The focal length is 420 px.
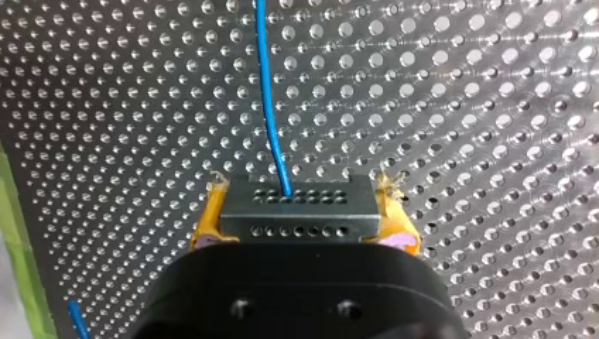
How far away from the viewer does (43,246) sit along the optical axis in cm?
46.6

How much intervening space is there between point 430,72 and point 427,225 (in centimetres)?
11.0

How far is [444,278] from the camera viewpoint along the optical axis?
1.060 ft

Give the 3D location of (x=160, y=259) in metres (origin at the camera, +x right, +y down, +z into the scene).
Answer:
(-0.137, 0.076, 0.416)

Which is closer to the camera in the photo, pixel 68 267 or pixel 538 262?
pixel 538 262

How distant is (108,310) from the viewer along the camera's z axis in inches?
18.49

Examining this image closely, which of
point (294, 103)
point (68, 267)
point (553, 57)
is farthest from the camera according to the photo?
point (68, 267)

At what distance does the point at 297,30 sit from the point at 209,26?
2.69 inches

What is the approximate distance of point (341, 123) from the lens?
1.004ft

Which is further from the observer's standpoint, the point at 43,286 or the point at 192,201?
the point at 43,286

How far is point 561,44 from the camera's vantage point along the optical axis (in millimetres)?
246

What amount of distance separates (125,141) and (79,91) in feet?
0.197

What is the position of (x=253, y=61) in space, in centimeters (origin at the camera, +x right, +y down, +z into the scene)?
(-3.5, -8.8, 31.1)

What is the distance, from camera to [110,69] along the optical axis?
358mm

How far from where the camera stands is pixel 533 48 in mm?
251

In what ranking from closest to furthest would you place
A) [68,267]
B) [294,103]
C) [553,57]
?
[553,57], [294,103], [68,267]

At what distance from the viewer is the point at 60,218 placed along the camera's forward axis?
0.441 meters

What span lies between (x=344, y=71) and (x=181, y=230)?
0.693 ft

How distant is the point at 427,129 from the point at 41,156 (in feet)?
1.191

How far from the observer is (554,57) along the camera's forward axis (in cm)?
24.9

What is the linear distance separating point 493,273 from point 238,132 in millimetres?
220

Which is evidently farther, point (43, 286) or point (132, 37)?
point (43, 286)

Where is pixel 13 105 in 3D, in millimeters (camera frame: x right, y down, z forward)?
(-273, -72, 404)
